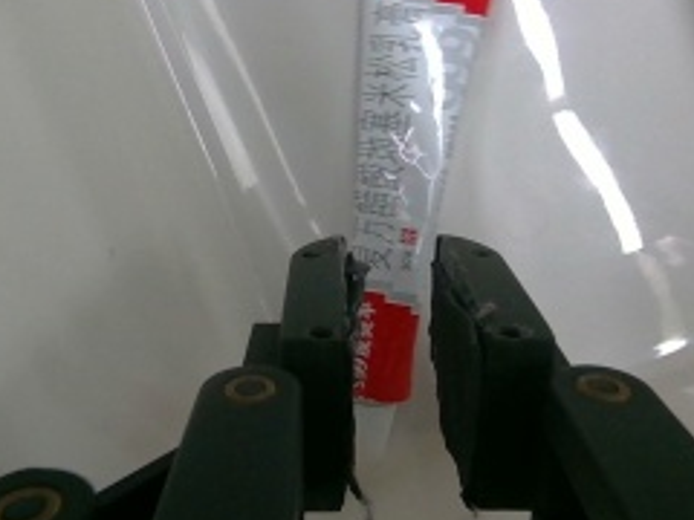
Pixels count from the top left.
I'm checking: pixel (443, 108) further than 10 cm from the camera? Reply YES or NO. YES.
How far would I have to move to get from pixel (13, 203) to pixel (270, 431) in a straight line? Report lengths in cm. 15.8 cm.
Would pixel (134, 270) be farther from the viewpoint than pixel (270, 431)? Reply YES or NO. YES.
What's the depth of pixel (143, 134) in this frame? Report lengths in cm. 17.9 cm.
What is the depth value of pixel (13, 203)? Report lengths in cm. 18.8 cm.
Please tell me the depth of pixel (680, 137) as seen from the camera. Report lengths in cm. 16.3 cm.
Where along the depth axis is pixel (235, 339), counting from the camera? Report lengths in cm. 18.8 cm.
